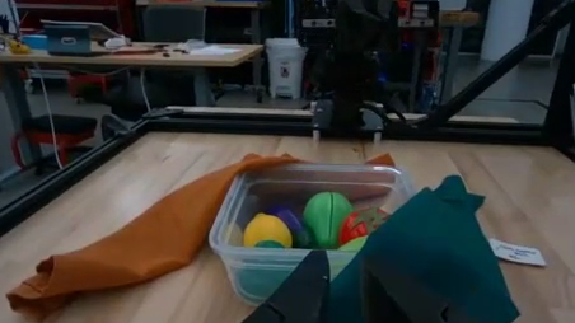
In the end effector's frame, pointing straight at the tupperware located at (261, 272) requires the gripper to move down.
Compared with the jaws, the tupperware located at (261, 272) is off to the left.
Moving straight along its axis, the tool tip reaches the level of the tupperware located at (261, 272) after 17.0 centimeters.
